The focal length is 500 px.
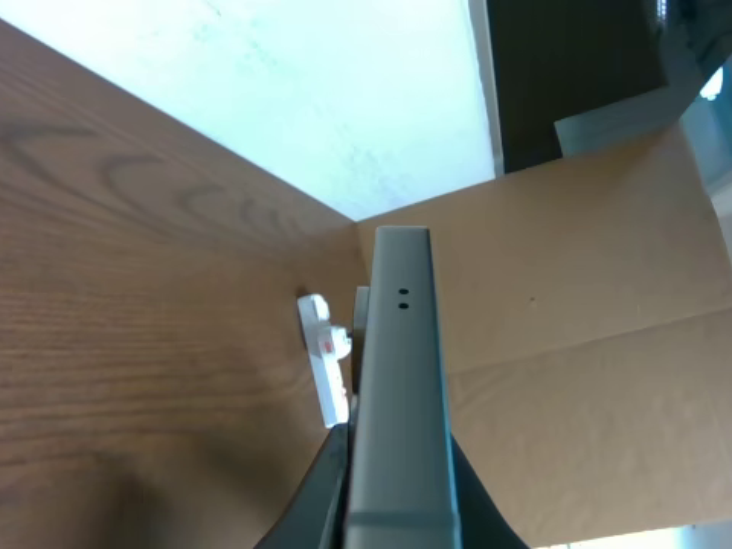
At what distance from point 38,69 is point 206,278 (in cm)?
24.6

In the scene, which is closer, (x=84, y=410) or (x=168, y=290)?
(x=84, y=410)

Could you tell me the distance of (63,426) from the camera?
0.361m

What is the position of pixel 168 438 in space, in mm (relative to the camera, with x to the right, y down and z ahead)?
(-174, 146, 454)

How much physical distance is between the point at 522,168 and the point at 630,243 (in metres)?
0.292

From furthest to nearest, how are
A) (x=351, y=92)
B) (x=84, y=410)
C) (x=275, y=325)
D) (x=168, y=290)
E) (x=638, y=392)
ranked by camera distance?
(x=638, y=392)
(x=275, y=325)
(x=351, y=92)
(x=168, y=290)
(x=84, y=410)

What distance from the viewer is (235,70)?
0.536 meters

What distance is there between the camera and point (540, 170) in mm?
1105

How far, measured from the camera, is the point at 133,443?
41.6 centimetres

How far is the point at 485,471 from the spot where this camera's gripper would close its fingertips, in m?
1.082

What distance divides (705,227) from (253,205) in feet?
2.970

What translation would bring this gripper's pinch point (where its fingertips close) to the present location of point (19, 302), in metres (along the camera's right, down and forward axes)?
(-0.243, -0.015, 0.261)

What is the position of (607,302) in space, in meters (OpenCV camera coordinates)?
(0.523, 0.061, 1.028)

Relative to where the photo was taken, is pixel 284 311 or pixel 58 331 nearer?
pixel 58 331

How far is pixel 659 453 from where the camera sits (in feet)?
3.176

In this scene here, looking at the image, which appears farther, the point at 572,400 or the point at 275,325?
the point at 572,400

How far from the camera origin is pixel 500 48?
2.456 ft

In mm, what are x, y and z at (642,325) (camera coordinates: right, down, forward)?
(587, 108, 1001)

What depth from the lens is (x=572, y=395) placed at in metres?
1.033

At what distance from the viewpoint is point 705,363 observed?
953 mm

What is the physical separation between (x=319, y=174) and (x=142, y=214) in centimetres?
42.6

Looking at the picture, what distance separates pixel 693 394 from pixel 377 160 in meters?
0.791

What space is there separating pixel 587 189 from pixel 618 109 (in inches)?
7.67

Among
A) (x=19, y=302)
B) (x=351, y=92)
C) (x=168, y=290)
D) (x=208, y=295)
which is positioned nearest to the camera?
(x=19, y=302)

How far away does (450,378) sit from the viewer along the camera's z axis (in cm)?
111.8

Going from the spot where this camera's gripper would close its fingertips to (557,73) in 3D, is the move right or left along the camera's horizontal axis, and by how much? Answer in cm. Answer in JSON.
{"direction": "right", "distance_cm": 33.2}

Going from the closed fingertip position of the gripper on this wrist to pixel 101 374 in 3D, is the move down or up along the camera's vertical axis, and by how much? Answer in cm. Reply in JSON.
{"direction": "down", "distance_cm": 4.5}
